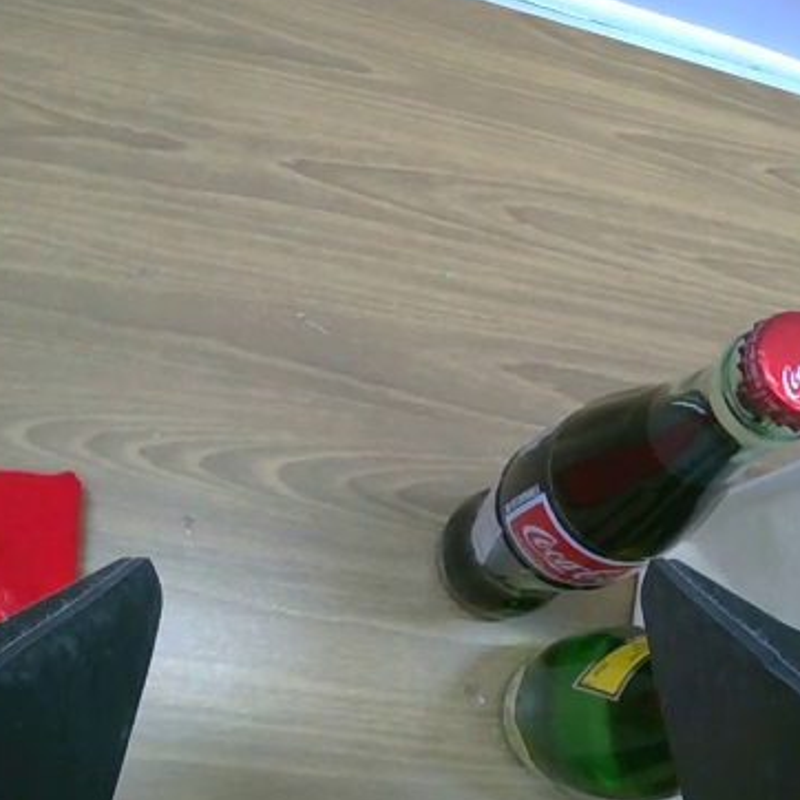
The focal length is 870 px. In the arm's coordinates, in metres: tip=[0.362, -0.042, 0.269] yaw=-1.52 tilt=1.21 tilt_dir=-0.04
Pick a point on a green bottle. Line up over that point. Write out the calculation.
Green bottle: pixel (584, 714)
Spot straight below the gripper: (282, 690)
Gap right in the image ~ 0.100 m
Gap up in the image ~ -0.014 m
Image right, in the arm's axes = (cos(yaw), sin(yaw)) = (cos(-1.52), sin(-1.52)) = (0.051, -0.999)
Image up, in the arm's axes = (-sin(yaw), cos(yaw)) = (0.999, 0.051)
Move = gap right * image right + gap up * image up = 0.100 * (0.051, -0.999) + (-0.014) * (0.999, 0.051) = (-0.009, -0.101) m
Target = tip + move = (0.362, -0.042) + (-0.009, -0.101) = (0.353, -0.143) m
Length of the move = sqrt((-0.009)**2 + (-0.101)**2) = 0.101 m
Lined up before the move (within 0.02 m)? 0.101 >= 0.02, so no
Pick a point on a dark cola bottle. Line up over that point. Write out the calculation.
Dark cola bottle: pixel (593, 498)
Spot straight below the gripper: (282, 690)
Gap right in the image ~ 0.076 m
Gap up in the image ~ 0.045 m
Image right, in the arm's axes = (cos(yaw), sin(yaw)) = (cos(-1.52), sin(-1.52)) = (0.051, -0.999)
Image up, in the arm's axes = (-sin(yaw), cos(yaw)) = (0.999, 0.051)
Move = gap right * image right + gap up * image up = 0.076 * (0.051, -0.999) + 0.045 * (0.999, 0.051) = (0.049, -0.074) m
Target = tip + move = (0.362, -0.042) + (0.049, -0.074) = (0.411, -0.116) m
Length of the move = sqrt(0.049**2 + (-0.074)**2) = 0.089 m
Lined up before the move (within 0.02 m)? 0.089 >= 0.02, so no
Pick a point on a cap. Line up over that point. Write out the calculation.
Cap: pixel (798, 370)
Spot straight below the gripper: (282, 690)
Gap right in the image ~ 0.090 m
Gap up in the image ~ 0.051 m
Image right, in the arm's axes = (cos(yaw), sin(yaw)) = (cos(-1.52), sin(-1.52)) = (0.051, -0.999)
Image up, in the arm's axes = (-sin(yaw), cos(yaw)) = (0.999, 0.051)
Move = gap right * image right + gap up * image up = 0.090 * (0.051, -0.999) + 0.051 * (0.999, 0.051) = (0.056, -0.087) m
Target = tip + move = (0.362, -0.042) + (0.056, -0.087) = (0.418, -0.129) m
Length of the move = sqrt(0.056**2 + (-0.087)**2) = 0.103 m
Lined up before the move (within 0.02 m)? 0.103 >= 0.02, so no
